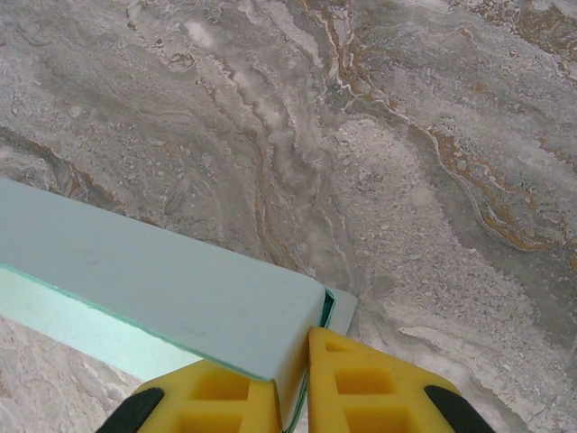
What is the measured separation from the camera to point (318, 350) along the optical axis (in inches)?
3.12

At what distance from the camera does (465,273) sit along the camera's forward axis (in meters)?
0.185

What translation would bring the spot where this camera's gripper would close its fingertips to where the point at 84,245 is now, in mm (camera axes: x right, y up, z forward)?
(-61, 27, 9)

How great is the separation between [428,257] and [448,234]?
1.7 cm

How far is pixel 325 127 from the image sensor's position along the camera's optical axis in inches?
8.76

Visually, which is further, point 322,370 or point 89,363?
point 89,363

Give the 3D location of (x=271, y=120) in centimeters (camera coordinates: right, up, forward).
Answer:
(-1.2, 6.4, 23.2)

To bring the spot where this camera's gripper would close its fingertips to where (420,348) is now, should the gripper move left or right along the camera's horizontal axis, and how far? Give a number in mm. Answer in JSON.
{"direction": "right", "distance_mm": 67}

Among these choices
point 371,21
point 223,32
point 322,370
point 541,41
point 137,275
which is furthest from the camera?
point 223,32

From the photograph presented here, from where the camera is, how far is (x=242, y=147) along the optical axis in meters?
0.233

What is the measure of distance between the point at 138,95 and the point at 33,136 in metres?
0.095

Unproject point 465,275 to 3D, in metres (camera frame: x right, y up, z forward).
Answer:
(0.093, -0.031, 0.184)

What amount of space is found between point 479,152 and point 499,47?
6.9cm

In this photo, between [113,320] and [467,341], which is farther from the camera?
[467,341]

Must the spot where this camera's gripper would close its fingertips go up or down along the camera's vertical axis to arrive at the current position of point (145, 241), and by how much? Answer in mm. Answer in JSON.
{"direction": "up", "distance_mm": 28}

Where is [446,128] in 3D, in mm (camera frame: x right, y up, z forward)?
(92, 52, 205)

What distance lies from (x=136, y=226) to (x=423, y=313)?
5.80 inches

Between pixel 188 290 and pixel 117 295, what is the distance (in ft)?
0.057

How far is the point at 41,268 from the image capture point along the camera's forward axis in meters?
0.094

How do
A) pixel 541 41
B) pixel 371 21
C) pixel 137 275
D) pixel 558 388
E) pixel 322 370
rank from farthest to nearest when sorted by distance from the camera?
pixel 371 21
pixel 541 41
pixel 558 388
pixel 137 275
pixel 322 370

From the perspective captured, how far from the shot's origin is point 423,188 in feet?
0.655

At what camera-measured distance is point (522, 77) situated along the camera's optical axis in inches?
7.93

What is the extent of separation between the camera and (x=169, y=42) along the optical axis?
26.8 cm

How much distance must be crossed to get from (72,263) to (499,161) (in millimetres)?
206

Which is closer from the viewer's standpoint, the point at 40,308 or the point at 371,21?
the point at 40,308

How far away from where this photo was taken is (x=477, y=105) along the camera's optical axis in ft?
0.668

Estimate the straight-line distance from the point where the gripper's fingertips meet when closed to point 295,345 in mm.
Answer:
14
